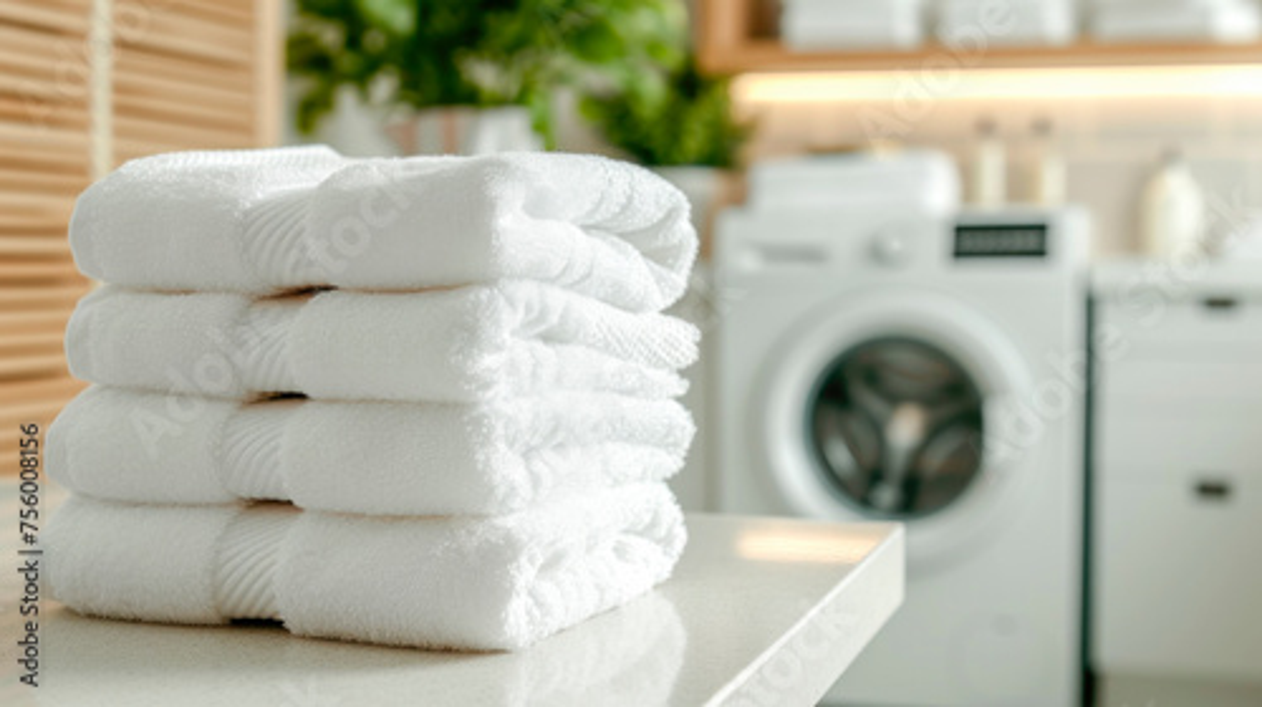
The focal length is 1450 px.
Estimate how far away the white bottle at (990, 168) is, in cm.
325.6
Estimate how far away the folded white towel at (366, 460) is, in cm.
56.1
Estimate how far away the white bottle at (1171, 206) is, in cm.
313.7
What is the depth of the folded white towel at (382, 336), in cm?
56.0
